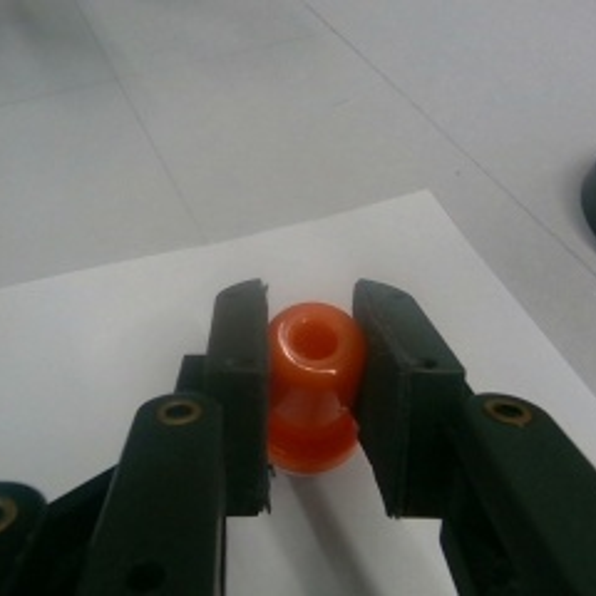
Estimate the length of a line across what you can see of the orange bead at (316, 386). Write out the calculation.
Physical span ≈ 3.1 cm
Edges: (316, 304), (316, 473)
Apparent span = 473 − 304 = 169 px
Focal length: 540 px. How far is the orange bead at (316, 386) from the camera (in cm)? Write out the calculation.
Distance from the camera = focal length × physical span / apparent span = 540 × 3.1 / 169 = 9.9 cm
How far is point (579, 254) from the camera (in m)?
0.15
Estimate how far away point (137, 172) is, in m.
0.17
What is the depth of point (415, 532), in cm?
10.4
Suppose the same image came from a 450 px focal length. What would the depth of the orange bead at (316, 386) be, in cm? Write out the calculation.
Distance from the camera = focal length × physical span / apparent span = 450 × 3.1 / 169 = 8.3 cm
